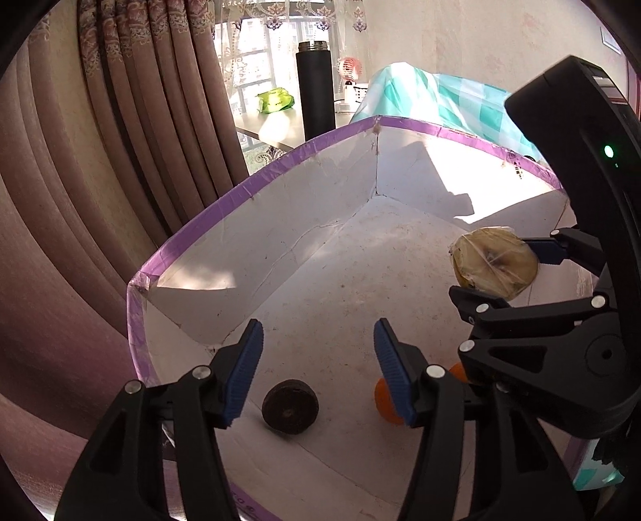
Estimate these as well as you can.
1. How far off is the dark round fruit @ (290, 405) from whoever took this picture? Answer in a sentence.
I'd say 0.152 metres.
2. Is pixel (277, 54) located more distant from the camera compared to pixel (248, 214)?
yes
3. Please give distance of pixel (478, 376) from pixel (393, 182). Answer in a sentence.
My estimate is 0.277 metres.
